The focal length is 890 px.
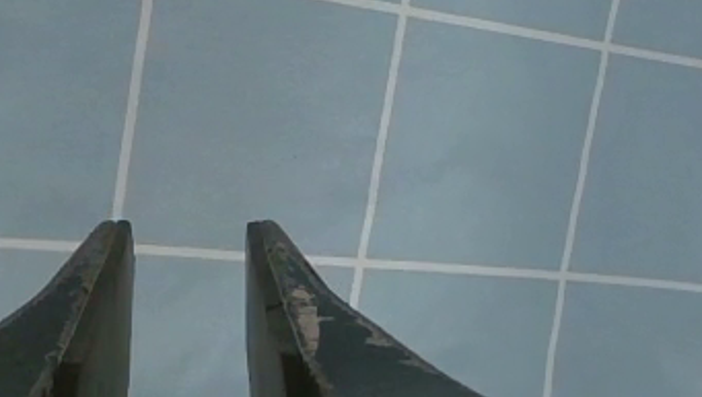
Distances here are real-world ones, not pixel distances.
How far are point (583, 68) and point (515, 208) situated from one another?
0.053 meters

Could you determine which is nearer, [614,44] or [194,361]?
[194,361]

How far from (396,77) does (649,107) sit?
10.4 cm

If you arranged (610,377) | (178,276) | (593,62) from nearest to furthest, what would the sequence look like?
(178,276)
(593,62)
(610,377)

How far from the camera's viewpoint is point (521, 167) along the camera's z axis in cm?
31.7

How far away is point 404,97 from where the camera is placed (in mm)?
289

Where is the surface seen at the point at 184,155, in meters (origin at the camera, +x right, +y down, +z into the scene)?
(-0.049, -0.013, 0.258)

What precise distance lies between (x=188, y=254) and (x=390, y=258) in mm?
70

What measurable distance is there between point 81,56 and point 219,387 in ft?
0.369

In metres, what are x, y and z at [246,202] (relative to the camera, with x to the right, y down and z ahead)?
(-0.033, 0.001, 0.271)

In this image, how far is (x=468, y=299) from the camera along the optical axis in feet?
1.044

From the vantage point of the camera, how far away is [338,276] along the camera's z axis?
29.2cm

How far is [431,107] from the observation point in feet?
0.966

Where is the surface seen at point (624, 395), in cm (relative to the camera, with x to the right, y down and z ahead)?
(9.9, 7.3, 35.9)

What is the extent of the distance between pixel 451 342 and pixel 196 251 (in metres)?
0.101

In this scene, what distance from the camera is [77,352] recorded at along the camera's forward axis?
88 mm

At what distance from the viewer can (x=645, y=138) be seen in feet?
1.112

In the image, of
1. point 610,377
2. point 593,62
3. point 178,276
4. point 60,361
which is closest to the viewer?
point 60,361

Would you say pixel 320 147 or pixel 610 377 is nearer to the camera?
pixel 320 147

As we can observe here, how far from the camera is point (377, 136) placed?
0.287m

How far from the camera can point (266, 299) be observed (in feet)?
0.364

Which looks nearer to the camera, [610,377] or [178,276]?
[178,276]
